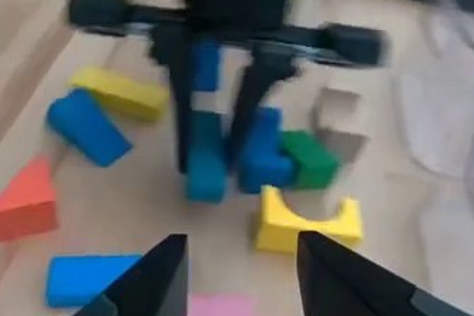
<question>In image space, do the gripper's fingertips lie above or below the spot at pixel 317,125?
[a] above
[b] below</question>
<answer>[b]</answer>
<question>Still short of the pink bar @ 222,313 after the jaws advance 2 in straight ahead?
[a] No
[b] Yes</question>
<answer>[b]</answer>
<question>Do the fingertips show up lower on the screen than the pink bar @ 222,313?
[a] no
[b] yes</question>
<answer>[a]</answer>
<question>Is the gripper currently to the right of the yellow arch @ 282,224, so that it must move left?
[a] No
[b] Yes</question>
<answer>[a]</answer>
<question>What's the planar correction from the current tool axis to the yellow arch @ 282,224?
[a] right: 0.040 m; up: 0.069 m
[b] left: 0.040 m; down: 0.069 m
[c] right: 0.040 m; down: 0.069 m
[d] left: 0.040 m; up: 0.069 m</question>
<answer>[c]</answer>
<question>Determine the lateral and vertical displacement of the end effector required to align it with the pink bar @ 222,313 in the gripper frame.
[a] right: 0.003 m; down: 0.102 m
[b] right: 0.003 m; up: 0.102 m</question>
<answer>[a]</answer>
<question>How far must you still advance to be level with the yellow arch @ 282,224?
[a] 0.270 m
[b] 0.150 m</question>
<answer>[b]</answer>
